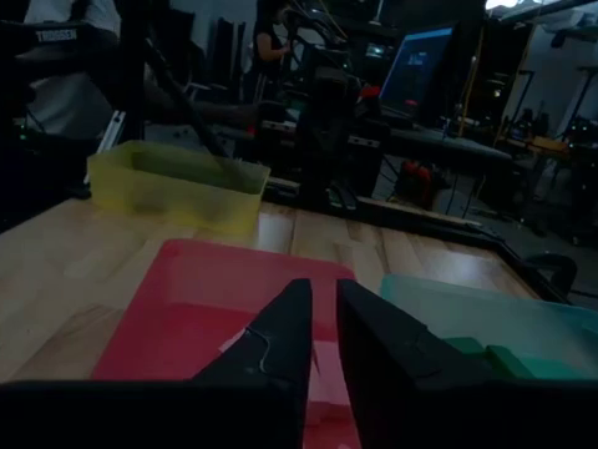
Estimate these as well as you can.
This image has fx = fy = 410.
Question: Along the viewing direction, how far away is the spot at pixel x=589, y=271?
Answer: 3.455 meters

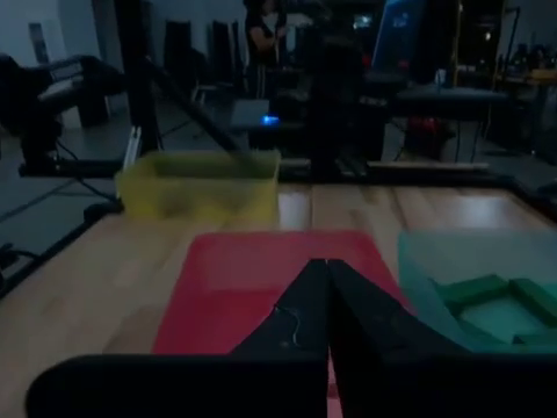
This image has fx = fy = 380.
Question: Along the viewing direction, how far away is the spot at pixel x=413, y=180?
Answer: 0.742 meters

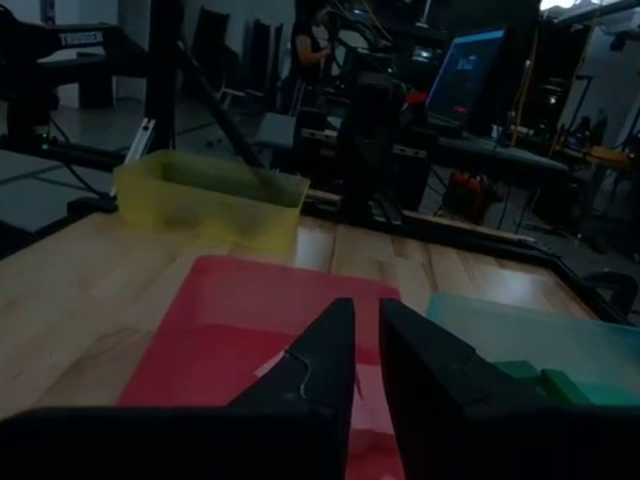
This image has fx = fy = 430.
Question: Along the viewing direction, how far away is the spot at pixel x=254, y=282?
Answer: 0.402 meters

